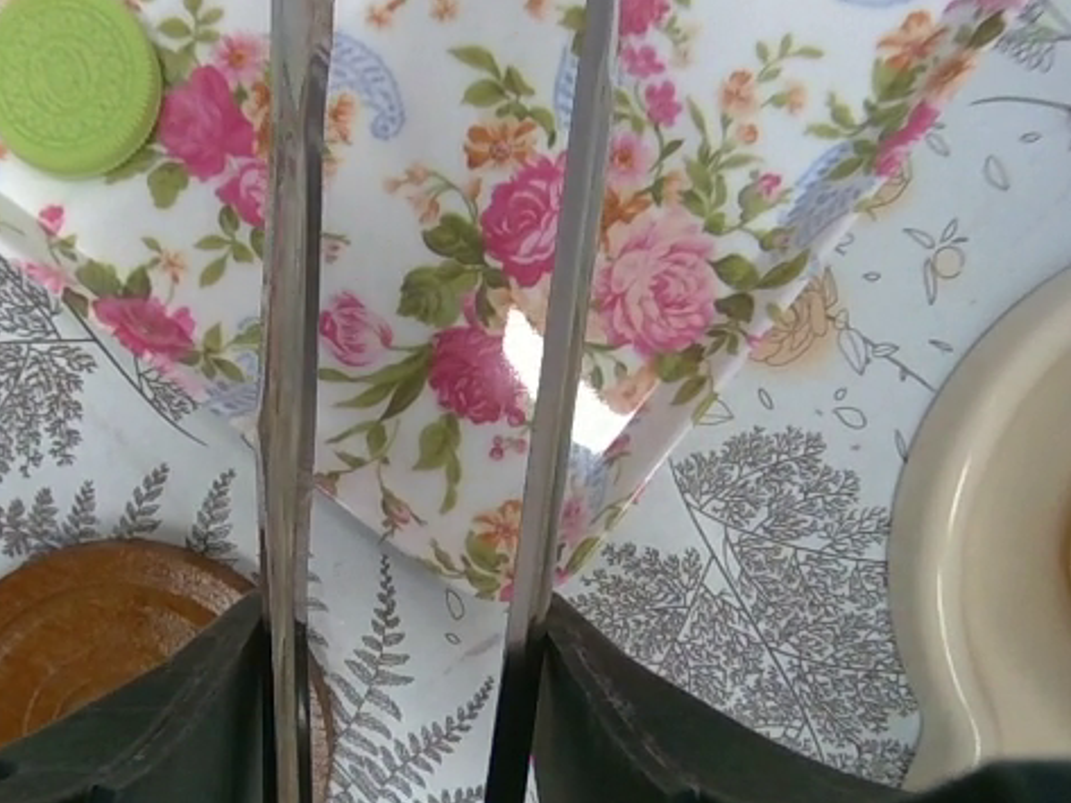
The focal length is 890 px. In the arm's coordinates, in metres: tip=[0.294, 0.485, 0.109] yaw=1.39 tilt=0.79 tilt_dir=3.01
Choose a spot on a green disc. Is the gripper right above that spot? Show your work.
Green disc: at (71, 78)
Going straight down, the gripper lands at: (420, 548)
Offset right in the image ≈ -0.084 m
Offset up in the image ≈ 0.114 m
Image right, in the arm's axes = (cos(yaw), sin(yaw)) = (cos(1.39), sin(1.39)) = (0.180, 0.984)
Image up, in the arm's axes = (-sin(yaw), cos(yaw)) = (-0.984, 0.180)
Move = offset right * image right + offset up * image up = -0.084 * (0.180, 0.984) + 0.114 * (-0.984, 0.180) = (-0.127, -0.062) m
Target = tip + move = (0.294, 0.485) + (-0.127, -0.062) = (0.167, 0.423) m
Length of the move = sqrt((-0.127)^2 + (-0.062)^2) = 0.141 m
Lined up (within 0.02 m)? 0.141 >= 0.02, so no
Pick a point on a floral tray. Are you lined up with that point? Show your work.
Floral tray: at (789, 66)
Going straight down, the gripper lands at: (420, 548)
Offset right in the image ≈ 0.089 m
Offset up in the image ≈ 0.116 m
Image right, in the arm's axes = (cos(yaw), sin(yaw)) = (cos(1.39), sin(1.39)) = (0.180, 0.984)
Image up, in the arm's axes = (-sin(yaw), cos(yaw)) = (-0.984, 0.180)
Move = offset right * image right + offset up * image up = 0.089 * (0.180, 0.984) + 0.116 * (-0.984, 0.180) = (-0.098, 0.108) m
Target = tip + move = (0.294, 0.485) + (-0.098, 0.108) = (0.196, 0.593) m
Length of the move = sqrt((-0.098)^2 + 0.108^2) = 0.146 m
Lined up (within 0.02 m)? 0.146 >= 0.02, so no
